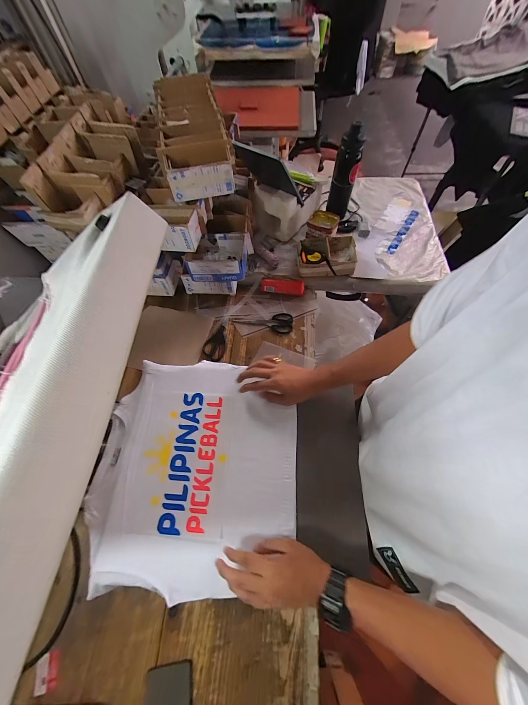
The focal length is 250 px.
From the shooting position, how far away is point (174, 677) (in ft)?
1.47

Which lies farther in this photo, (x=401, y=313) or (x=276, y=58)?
(x=276, y=58)

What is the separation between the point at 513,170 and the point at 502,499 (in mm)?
1767

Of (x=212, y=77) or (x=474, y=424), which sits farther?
(x=212, y=77)

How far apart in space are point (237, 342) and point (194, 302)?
20.6 cm

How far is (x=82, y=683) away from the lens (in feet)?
1.48

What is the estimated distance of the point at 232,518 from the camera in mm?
451

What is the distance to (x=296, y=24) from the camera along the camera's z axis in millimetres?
1289

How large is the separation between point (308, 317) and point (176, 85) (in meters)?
0.82

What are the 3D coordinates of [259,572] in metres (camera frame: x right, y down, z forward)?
(-0.006, 0.318, 0.369)

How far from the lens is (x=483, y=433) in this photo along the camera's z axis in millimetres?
221

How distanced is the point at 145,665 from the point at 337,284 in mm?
969

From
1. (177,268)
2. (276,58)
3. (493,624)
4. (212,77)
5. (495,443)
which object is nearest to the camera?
(495,443)

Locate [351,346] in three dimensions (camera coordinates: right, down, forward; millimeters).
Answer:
(376, -24, 1092)

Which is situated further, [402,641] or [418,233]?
[418,233]

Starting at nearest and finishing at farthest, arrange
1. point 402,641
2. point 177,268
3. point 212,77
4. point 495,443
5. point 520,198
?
point 495,443 < point 402,641 < point 177,268 < point 520,198 < point 212,77

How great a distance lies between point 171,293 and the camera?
0.79 m

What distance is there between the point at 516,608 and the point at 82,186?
924 mm

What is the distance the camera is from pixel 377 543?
42.3cm

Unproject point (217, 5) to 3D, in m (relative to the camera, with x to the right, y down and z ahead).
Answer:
(-0.240, -1.788, 1.313)

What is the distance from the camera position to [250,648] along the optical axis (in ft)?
1.53

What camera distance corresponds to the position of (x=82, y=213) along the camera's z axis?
1.825 ft

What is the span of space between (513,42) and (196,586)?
2.98 metres
